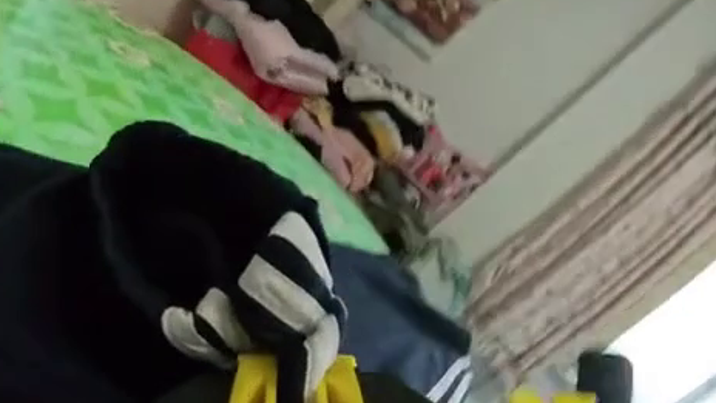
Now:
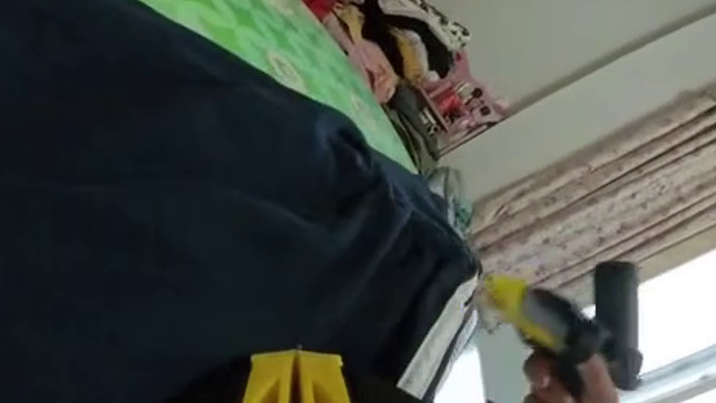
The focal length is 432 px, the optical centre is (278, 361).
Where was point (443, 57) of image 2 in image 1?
[415, 132]
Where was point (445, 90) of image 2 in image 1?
[423, 163]
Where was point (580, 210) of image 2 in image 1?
[577, 254]
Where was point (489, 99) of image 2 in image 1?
[469, 163]
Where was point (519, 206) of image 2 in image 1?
[516, 262]
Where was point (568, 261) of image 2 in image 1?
[574, 308]
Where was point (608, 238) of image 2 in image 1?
[610, 276]
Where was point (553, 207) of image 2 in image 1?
[549, 257]
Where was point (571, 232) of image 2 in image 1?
[572, 278]
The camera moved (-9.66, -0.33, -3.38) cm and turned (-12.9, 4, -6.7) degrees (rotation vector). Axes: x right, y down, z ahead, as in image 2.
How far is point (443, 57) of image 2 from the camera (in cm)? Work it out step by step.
In image 1: (415, 132)
Lens distortion: too large to triangulate
Depth ≈ 179.7 cm
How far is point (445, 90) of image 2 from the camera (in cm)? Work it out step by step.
In image 1: (423, 163)
Lens distortion: too large to triangulate
Depth ≈ 214.7 cm
